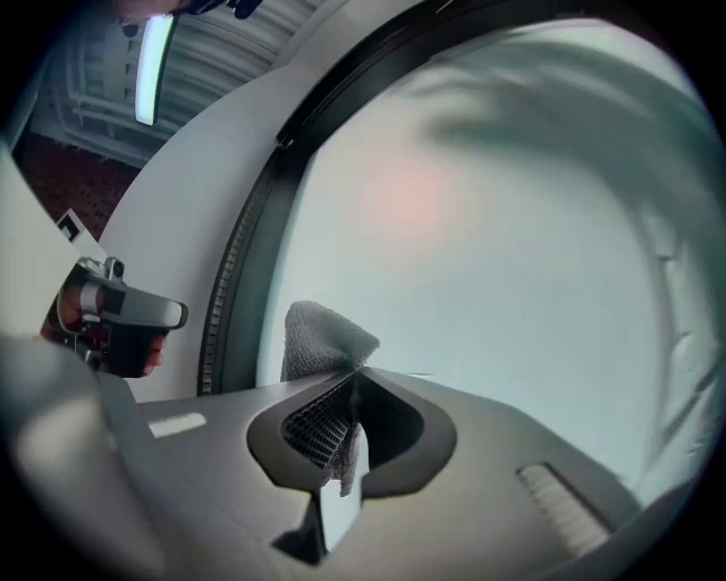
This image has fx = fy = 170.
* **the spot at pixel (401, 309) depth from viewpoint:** 4.2 inches.
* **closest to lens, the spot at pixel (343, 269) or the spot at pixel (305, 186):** The spot at pixel (343, 269).
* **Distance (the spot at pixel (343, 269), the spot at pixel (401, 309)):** 2.9 inches.
